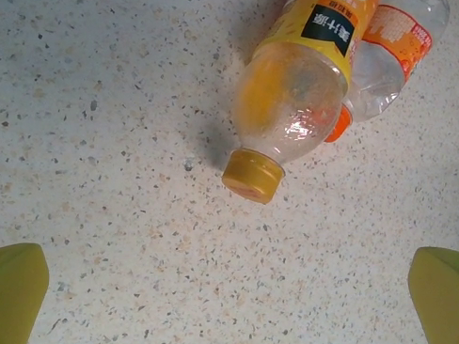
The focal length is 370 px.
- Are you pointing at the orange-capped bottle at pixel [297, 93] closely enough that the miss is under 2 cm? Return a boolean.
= false
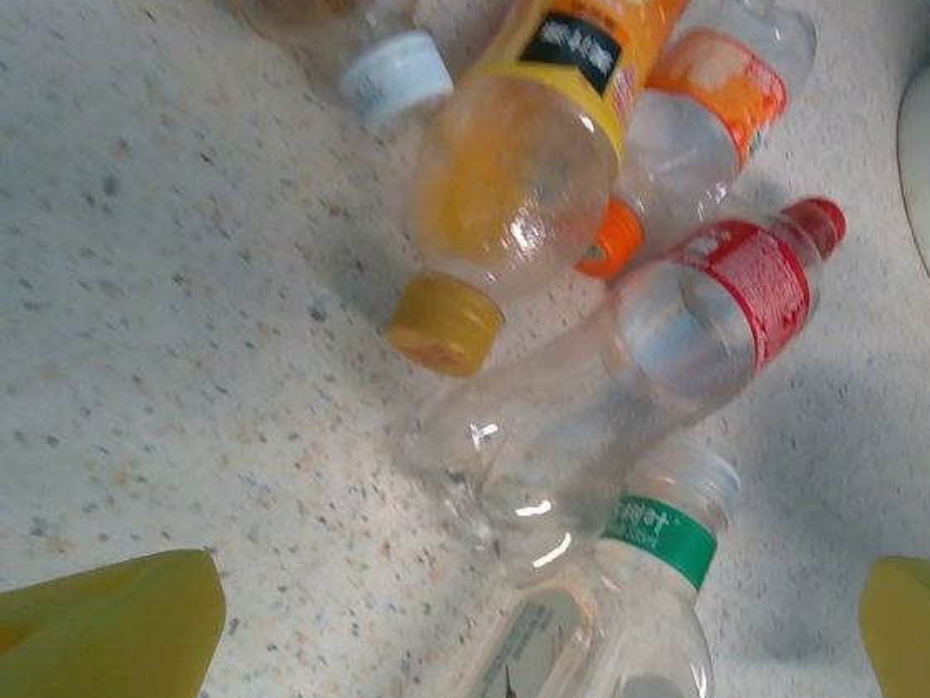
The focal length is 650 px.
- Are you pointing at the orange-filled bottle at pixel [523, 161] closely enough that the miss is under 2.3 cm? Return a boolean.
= false
